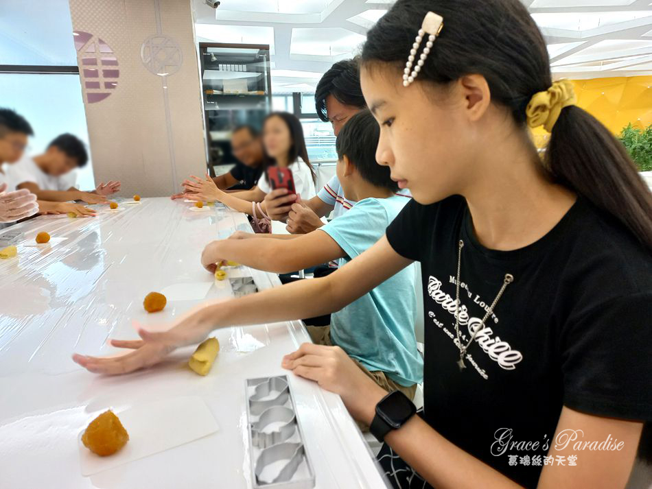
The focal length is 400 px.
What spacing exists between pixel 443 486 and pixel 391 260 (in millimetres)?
384

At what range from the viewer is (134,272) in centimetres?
104

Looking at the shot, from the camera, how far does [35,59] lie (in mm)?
3621

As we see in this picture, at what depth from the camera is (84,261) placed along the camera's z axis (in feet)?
3.77

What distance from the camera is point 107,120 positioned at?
9.06 feet

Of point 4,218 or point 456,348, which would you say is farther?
point 4,218

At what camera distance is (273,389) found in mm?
510

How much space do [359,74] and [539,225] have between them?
0.32 m

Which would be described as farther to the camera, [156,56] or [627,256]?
[156,56]

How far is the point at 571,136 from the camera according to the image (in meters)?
0.49

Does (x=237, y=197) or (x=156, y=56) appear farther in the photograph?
(x=156, y=56)

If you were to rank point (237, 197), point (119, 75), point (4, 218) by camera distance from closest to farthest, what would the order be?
point (4, 218) < point (237, 197) < point (119, 75)

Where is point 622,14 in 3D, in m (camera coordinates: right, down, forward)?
(3.82, -2.97, 5.12)

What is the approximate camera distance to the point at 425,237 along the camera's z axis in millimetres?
705

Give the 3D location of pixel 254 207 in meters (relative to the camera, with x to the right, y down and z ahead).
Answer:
(-0.28, -0.14, 1.55)

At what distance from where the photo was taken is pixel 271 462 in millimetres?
395

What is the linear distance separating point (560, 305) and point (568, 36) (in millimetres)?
6845

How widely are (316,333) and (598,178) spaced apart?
0.78m

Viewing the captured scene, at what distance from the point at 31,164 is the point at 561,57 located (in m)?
8.19

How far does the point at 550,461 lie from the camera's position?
431mm

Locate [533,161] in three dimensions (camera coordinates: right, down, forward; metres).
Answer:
(0.27, -0.11, 0.52)

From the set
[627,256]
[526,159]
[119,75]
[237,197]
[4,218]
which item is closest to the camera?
[627,256]

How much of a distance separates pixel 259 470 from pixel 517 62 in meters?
0.54
